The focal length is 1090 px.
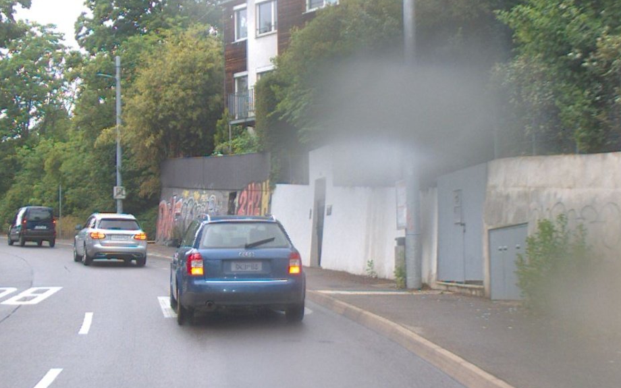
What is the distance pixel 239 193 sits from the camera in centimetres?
3840

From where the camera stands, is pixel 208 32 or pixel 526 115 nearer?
pixel 526 115

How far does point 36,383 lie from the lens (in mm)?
9661

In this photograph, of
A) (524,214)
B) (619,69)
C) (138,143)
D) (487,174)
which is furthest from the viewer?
(138,143)

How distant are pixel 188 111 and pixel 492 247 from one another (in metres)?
32.5

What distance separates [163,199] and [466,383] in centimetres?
4013

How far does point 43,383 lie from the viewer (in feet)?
31.5

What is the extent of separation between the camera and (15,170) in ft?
253

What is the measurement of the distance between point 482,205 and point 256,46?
99.7 feet

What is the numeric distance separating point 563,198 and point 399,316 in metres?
2.66

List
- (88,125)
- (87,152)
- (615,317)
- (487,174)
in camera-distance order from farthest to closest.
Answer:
(87,152) > (88,125) > (487,174) > (615,317)

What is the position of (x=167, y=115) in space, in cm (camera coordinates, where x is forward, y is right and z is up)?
(4801, -633, 332)

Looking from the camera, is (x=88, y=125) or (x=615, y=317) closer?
(x=615, y=317)

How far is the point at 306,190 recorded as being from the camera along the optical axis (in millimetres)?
30585

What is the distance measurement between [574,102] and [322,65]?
9869mm

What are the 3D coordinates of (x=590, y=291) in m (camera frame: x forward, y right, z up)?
(12.05, 3.08, -1.03)

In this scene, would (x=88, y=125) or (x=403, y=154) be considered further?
(x=88, y=125)

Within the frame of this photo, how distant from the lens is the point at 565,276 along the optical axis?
43.6 ft

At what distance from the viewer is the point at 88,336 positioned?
13317mm

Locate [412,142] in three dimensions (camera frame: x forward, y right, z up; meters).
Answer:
(20.14, 1.87, 0.90)

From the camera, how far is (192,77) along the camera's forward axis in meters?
48.0

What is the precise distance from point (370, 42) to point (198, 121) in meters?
29.0

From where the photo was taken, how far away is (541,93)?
15.0m
